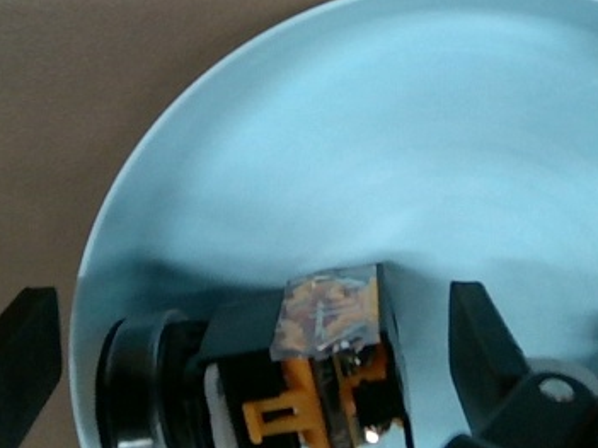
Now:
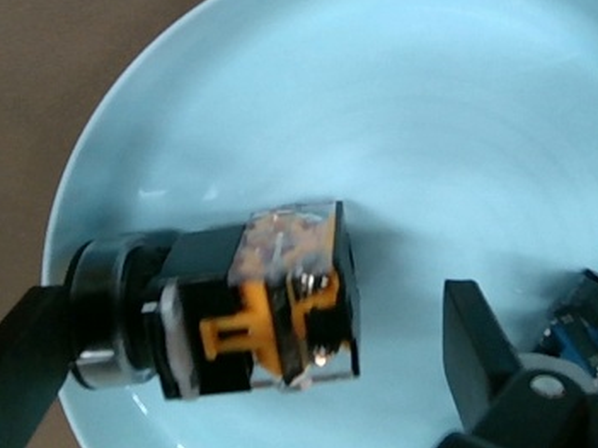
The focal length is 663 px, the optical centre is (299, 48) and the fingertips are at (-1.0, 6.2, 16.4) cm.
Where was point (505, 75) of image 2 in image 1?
[529, 110]
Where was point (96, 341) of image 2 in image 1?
[132, 428]
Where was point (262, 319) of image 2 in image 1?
[308, 398]
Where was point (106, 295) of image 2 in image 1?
[142, 377]
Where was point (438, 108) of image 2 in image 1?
[465, 149]
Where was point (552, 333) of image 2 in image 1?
out of view
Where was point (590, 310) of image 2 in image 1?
out of view
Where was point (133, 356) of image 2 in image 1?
[172, 442]
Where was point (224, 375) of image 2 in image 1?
out of view
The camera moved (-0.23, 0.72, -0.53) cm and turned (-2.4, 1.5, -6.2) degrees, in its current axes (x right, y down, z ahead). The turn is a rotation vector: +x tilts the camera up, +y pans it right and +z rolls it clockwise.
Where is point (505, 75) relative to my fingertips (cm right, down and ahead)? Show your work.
Same point in image 1: (529, 110)
Lens distortion: small
Without the rotation = (529, 110) rotated by (2.4, -1.5, 6.2) degrees = (503, 105)
Shift in y = 105 - 75 = 30 px
Pixels from centre = 105 - 48 = 57 px
Depth = (focal length × move down - pixels from centre × move ahead) / shift = (663 × 0.72 - 57 × (-0.53)) / 30 = (477.36 - (-30.21)) / 30 = 507.57 / 30 = 16.9 cm
Right of the camera = (x - centre x) × depth / focal length = (505 - 299) × 16.9 / 663 = 5.3 cm
Down from the camera = (y - centre y) × depth / focal length = (75 - 48) × 16.9 / 663 = 0.7 cm
Offset = (right, down, depth) - fingertips = (5.3, 0.7, 16.9) - (-1.0, 6.2, 16.4) = (6.3, -5.5, 0.5) cm
Would closing now pinch that exact spot? no
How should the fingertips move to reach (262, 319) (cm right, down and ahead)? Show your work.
Same point in image 1: (308, 398)
Lens distortion: small
Without the rotation = (308, 398) rotated by (2.4, -1.5, 6.2) degrees = (255, 362)
Shift in y = 362 - 319 = 43 px
Pixels from centre = 362 - 48 = 314 px
Depth = (focal length × move down - pixels from centre × move ahead) / shift = (663 × 0.72 - 314 × (-0.53)) / 43 = (477.36 - (-166.42)) / 43 = 643.78 / 43 = 15.0 cm
Right of the camera = (x - centre x) × depth / focal length = (262 - 299) × 15.0 / 663 = -0.8 cm
Down from the camera = (y - centre y) × depth / focal length = (319 - 48) × 15.0 / 663 = 6.1 cm
Offset = (right, down, depth) - fingertips = (-0.8, 6.1, 15.0) - (-1.0, 6.2, 16.4) = (0.2, -0.1, -1.4) cm
Would closing now pinch that exact spot? yes
